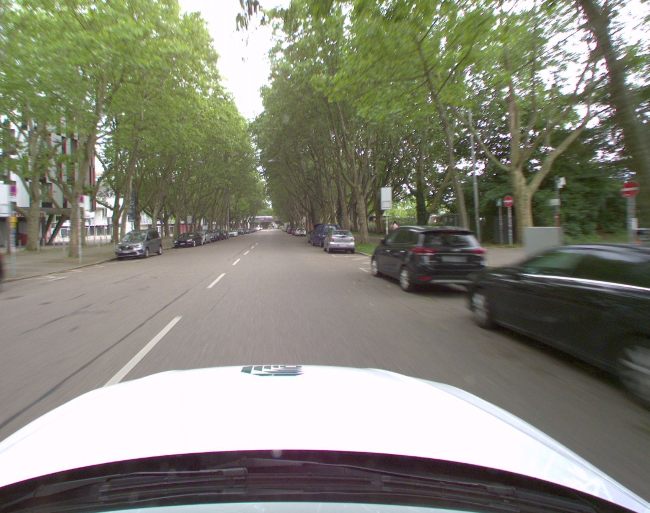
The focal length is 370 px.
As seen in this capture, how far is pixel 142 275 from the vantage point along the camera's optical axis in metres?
12.3

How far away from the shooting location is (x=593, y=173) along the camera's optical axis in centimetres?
2362

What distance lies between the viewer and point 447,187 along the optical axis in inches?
1444

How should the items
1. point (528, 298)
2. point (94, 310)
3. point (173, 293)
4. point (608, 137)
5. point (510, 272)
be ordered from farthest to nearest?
point (608, 137)
point (173, 293)
point (94, 310)
point (510, 272)
point (528, 298)

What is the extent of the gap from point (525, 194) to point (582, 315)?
65.1ft

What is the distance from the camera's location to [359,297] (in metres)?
8.23

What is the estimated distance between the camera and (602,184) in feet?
76.4

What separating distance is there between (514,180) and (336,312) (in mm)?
19315

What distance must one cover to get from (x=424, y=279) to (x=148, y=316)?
597 centimetres

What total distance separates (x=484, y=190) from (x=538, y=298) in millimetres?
25052

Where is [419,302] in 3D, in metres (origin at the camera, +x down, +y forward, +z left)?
(0.91, 8.19, -1.85)

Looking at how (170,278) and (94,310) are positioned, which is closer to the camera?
(94,310)

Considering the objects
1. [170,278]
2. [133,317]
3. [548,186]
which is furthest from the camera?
[548,186]

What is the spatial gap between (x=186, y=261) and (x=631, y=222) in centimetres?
2329

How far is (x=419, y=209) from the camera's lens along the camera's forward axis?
36.1m

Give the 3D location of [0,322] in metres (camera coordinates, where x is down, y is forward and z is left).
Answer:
(1.16, 5.81, 5.70)

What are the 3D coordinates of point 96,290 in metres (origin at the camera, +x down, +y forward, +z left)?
(0.92, 9.04, 6.05)

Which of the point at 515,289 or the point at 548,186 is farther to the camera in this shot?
the point at 548,186

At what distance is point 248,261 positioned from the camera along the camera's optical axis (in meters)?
16.8

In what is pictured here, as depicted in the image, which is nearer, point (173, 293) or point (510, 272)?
point (510, 272)

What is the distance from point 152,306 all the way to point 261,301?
219 centimetres

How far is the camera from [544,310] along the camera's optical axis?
4.97 meters

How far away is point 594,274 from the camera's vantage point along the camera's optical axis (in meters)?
4.51
